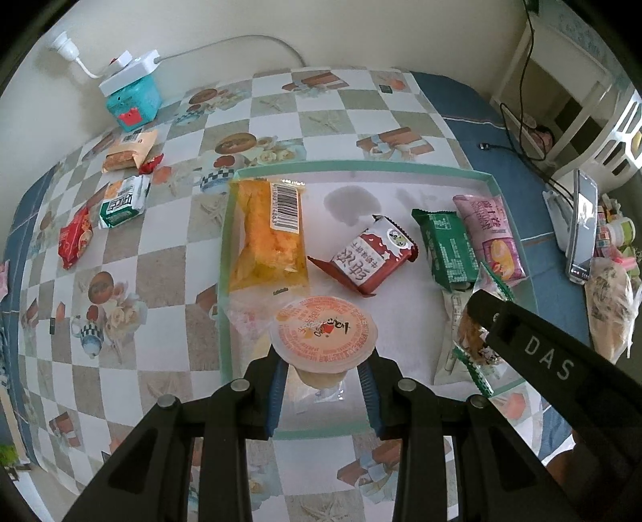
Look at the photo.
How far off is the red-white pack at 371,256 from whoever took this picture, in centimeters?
19.0 centimeters.
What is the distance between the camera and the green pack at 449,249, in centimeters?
Its depth is about 19.3 centimeters.
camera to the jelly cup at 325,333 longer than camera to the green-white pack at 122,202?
No
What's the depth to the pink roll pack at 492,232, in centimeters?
The pink roll pack at 492,232 sits about 19.1 centimeters away.
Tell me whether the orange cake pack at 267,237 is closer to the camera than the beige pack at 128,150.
Yes
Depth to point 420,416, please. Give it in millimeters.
I'd estimate 60 millimeters.
